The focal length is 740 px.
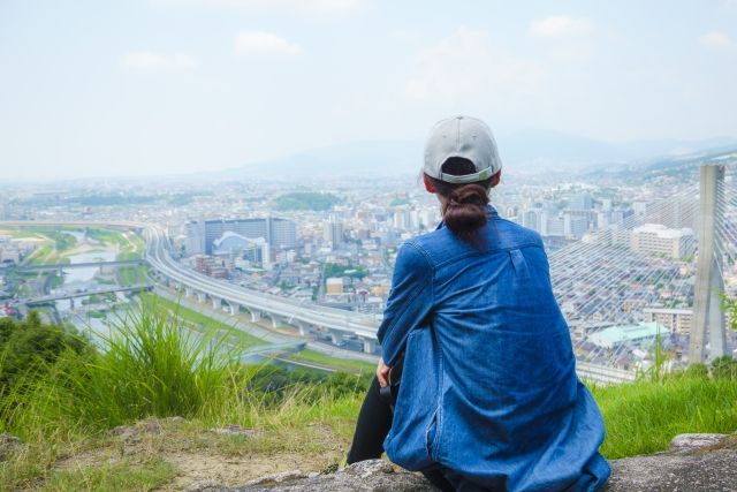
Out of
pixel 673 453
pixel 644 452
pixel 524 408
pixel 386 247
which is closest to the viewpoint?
pixel 524 408

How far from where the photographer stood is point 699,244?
5.79 meters

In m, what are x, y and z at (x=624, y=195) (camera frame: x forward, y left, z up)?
(14.75, -5.12, 1.01)

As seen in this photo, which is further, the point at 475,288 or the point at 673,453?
the point at 673,453

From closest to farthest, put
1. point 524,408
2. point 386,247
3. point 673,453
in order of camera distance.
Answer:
point 524,408, point 673,453, point 386,247

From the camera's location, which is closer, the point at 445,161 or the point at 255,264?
the point at 445,161

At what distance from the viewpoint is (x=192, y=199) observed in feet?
90.1

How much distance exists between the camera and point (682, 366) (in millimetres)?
4055

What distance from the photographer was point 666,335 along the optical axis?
17.1 feet

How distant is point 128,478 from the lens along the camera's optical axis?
6.11 feet

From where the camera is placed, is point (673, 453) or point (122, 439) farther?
point (122, 439)

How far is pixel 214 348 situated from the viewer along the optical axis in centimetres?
298

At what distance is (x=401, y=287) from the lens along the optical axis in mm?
1363

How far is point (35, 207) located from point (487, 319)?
2365 cm

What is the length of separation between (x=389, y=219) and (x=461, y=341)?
17.4 metres

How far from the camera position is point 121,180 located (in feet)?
116

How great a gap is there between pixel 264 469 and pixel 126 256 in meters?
14.8

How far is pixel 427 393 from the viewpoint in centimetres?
133

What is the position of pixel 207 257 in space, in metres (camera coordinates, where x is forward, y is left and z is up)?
(15.98, 3.48, -0.25)

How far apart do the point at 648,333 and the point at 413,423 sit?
4.44 metres

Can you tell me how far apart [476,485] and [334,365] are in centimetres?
654

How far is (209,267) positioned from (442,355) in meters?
13.3

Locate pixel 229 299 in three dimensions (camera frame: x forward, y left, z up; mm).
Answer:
(9125, 1716, -655)
